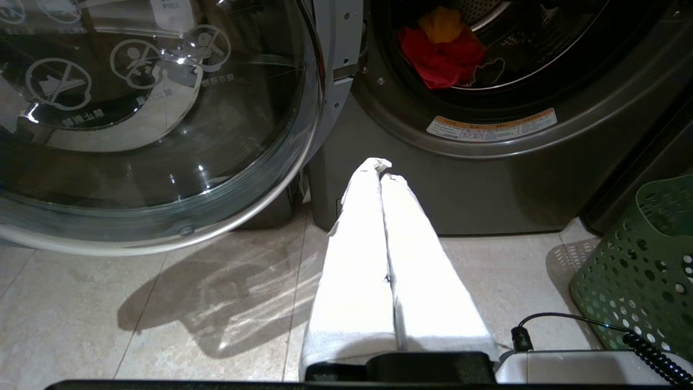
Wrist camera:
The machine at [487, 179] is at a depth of 72.3 cm.
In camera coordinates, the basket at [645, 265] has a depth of 56.7 cm.
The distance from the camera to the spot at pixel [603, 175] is 72.7 cm.
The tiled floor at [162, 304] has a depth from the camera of 78.0 cm.
